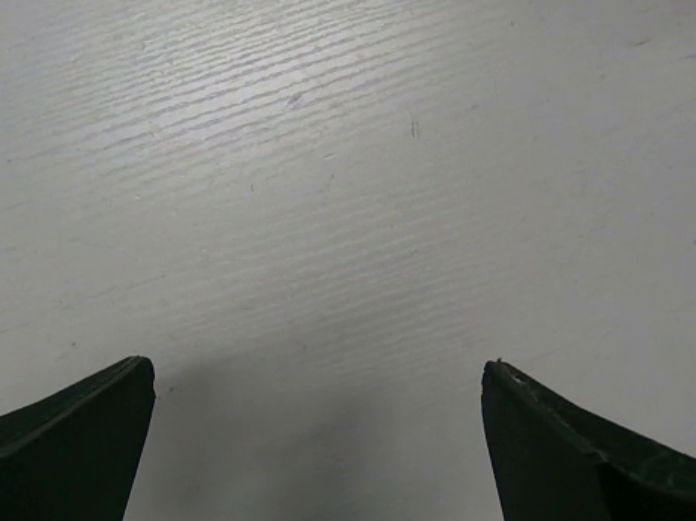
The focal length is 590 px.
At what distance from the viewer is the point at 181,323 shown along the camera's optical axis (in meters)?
0.232

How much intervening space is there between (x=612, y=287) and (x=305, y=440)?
5.89 inches

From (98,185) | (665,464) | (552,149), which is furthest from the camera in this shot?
(552,149)

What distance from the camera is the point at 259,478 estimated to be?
242mm

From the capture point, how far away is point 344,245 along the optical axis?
0.789 ft

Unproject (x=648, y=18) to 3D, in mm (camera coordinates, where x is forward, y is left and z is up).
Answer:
(253, -125, 100)

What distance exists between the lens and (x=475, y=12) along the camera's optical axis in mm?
241

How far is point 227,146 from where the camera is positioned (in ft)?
0.755

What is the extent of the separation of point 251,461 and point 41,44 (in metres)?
0.180

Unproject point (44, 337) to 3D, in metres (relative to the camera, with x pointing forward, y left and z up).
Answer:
(0.224, 0.118, -0.030)

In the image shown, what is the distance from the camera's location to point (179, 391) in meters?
0.234

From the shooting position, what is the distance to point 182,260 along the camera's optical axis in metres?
0.231

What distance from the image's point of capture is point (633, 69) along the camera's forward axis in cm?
25.4

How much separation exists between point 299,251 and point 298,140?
43 millimetres

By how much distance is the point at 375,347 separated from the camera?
0.246 meters

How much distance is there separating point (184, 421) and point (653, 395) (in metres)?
0.210

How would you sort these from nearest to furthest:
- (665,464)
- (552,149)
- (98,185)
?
(665,464), (98,185), (552,149)

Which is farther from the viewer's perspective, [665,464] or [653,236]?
[653,236]

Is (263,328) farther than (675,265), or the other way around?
(675,265)

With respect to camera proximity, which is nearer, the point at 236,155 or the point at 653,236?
the point at 236,155

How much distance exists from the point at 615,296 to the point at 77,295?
0.226 m

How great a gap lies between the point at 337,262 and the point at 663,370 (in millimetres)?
160

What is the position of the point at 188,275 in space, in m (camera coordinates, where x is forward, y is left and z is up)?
(0.232, 0.063, -0.006)
